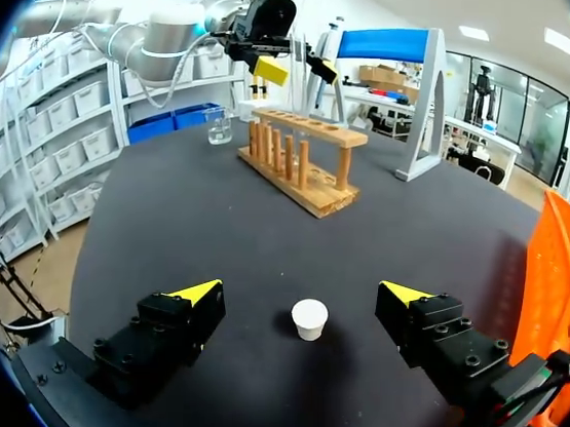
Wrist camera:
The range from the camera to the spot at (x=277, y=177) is 11.5 in.
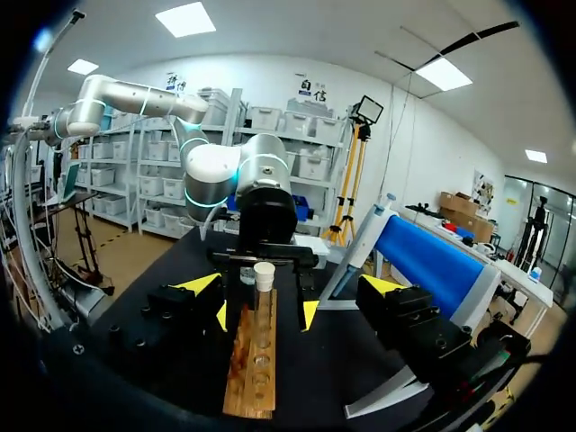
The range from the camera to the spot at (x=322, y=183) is 72.6 in.
